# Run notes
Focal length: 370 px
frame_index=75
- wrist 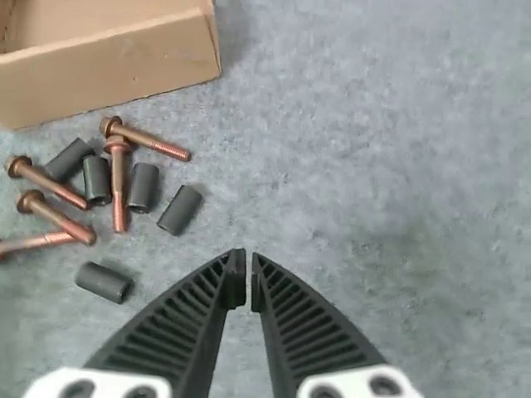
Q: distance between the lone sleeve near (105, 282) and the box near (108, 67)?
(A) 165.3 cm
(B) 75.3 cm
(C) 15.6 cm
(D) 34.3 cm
(C) 15.6 cm
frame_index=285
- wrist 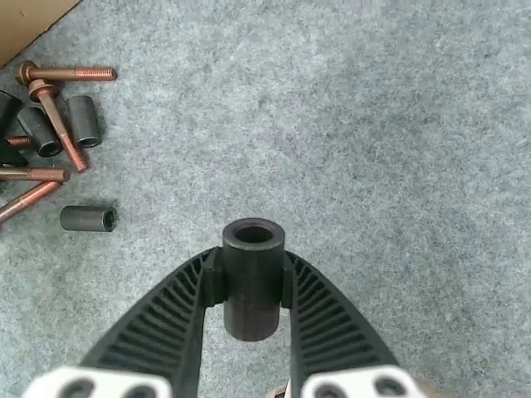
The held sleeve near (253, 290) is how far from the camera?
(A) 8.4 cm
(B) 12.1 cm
(B) 12.1 cm
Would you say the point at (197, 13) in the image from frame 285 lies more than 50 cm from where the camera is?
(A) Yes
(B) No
(B) No
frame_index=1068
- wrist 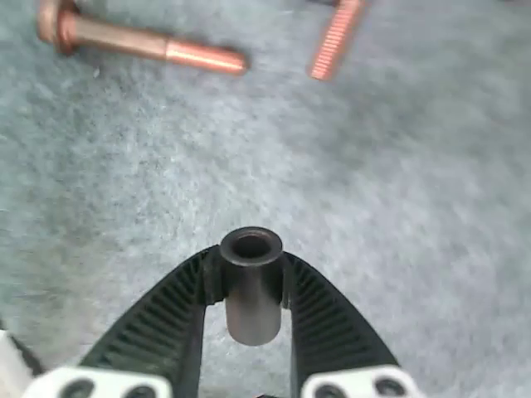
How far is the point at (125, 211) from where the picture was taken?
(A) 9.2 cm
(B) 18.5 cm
(B) 18.5 cm
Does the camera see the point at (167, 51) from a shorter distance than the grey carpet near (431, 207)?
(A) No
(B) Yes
(B) Yes
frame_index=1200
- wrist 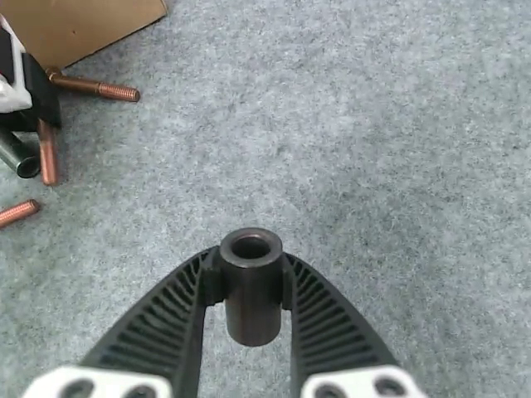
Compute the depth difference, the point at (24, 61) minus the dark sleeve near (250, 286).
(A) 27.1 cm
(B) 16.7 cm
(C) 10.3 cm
(C) 10.3 cm
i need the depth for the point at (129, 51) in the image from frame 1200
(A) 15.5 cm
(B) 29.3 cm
(B) 29.3 cm
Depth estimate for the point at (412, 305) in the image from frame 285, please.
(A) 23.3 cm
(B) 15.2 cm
(A) 23.3 cm
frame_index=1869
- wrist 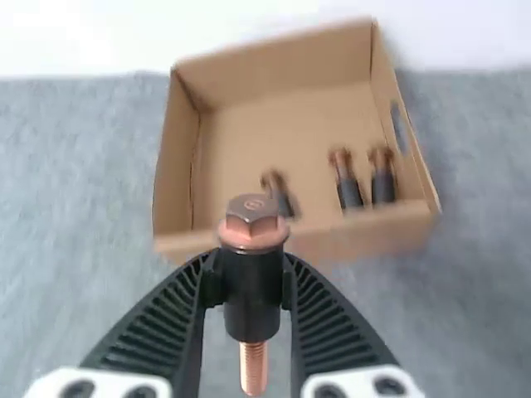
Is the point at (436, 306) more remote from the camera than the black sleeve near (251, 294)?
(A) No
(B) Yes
(B) Yes
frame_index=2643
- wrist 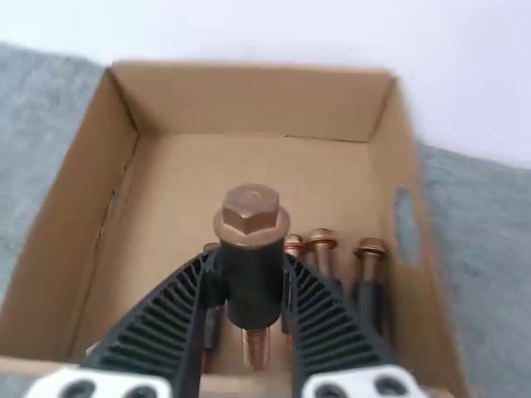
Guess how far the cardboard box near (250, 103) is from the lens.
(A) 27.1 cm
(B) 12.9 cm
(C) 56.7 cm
(A) 27.1 cm
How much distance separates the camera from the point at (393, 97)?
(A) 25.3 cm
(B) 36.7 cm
(A) 25.3 cm
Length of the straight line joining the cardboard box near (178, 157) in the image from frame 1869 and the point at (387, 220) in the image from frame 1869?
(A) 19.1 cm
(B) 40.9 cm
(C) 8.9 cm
(A) 19.1 cm
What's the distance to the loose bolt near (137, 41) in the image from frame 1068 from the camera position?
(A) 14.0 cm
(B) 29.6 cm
(A) 14.0 cm
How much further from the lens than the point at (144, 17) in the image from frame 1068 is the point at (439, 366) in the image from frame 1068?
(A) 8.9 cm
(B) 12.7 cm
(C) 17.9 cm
(A) 8.9 cm
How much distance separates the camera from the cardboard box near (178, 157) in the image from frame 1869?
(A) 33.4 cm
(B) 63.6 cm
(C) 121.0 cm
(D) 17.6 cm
(A) 33.4 cm
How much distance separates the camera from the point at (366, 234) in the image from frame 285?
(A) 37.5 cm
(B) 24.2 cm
(B) 24.2 cm
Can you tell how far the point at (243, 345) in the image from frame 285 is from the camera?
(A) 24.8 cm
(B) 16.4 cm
(A) 24.8 cm
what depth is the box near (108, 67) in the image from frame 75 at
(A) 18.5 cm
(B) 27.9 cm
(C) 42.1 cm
(B) 27.9 cm
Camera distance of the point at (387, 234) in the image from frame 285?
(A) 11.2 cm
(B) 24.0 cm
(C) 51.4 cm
(B) 24.0 cm
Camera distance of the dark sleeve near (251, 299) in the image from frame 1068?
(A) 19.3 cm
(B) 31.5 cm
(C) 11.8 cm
(C) 11.8 cm
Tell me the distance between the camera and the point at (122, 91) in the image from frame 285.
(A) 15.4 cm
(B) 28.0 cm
(B) 28.0 cm
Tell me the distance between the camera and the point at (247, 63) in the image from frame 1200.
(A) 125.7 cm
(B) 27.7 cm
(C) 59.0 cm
(B) 27.7 cm
